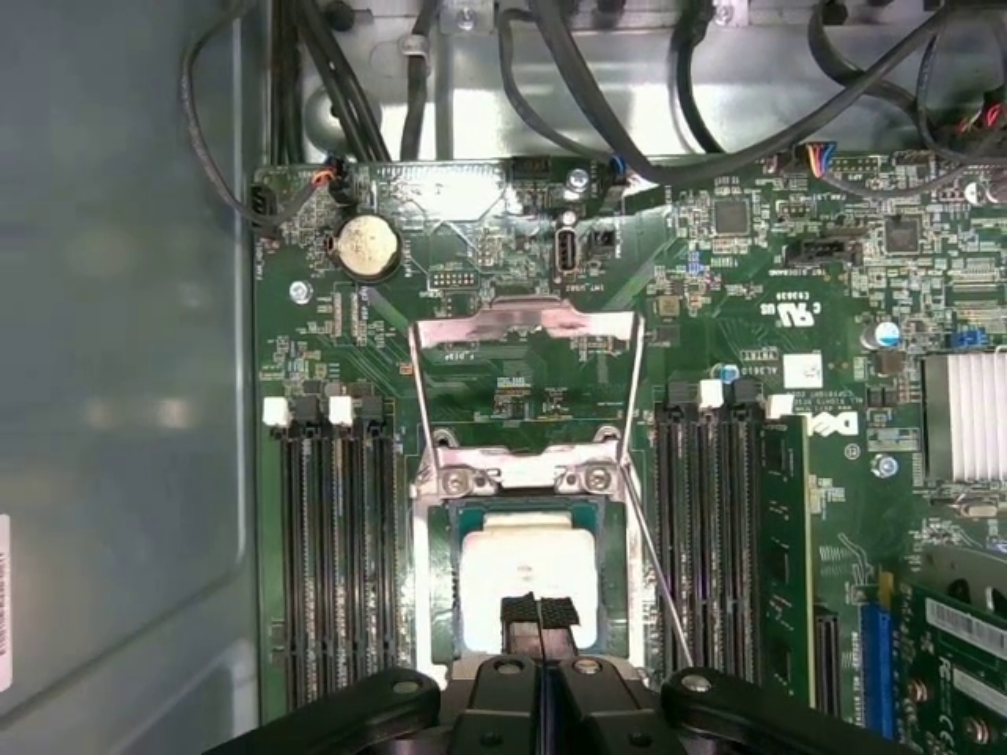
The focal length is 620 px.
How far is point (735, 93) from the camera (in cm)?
22.6
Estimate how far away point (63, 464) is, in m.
0.121
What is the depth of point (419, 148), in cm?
22.7
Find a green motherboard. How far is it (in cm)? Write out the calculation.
Position in the image: (778, 307)
Edges: (259, 441), (927, 450)
Apparent size = sqrt((927 - 259)^2 + (450 - 441)^2) = 668 px
Real size: about 22.6 cm
Depth = focal length * real size / apparent size = 620 * 22.6 / 668 = 21.0 cm
